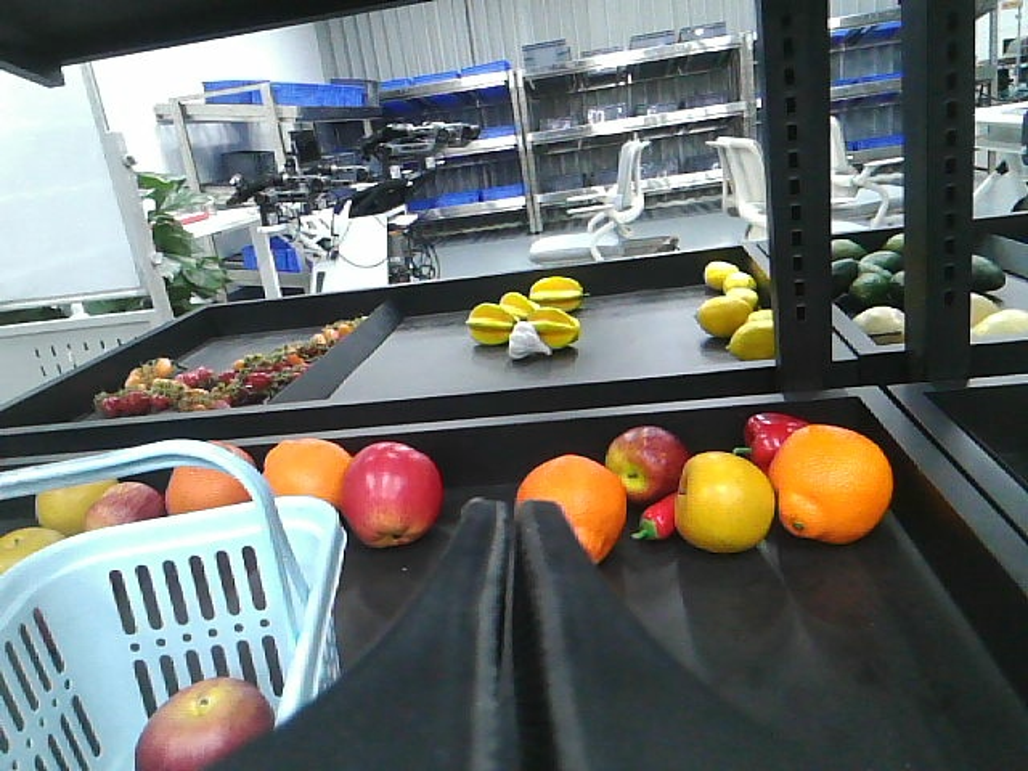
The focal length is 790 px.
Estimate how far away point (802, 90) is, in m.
0.725
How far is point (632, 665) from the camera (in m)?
0.075
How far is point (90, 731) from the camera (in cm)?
49.2
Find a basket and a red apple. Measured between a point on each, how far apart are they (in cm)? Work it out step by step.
Basket: at (126, 614), depth ≈ 50.4 cm
Red apple: at (391, 482), depth ≈ 71.4 cm
Gap in the image plane ≈ 14.1 cm
Depth gap = 71.4 − 50.4 = 21.0 cm
Straight-line distance = √(gap in the image plane² + depth gap²) = √(14.1² + 21.0²) = 25.3 cm
